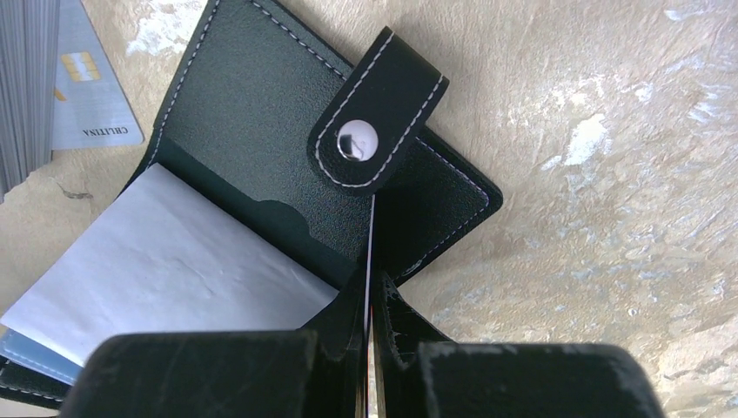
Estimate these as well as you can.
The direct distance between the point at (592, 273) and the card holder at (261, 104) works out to 12.9 cm.
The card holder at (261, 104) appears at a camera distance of 12.0 cm.
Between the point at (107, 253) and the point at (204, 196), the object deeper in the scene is the point at (204, 196).
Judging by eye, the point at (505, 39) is 10.0 cm from the camera.
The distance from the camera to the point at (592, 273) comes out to 13.7 cm.
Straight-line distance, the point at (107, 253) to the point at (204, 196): 3.6 cm.
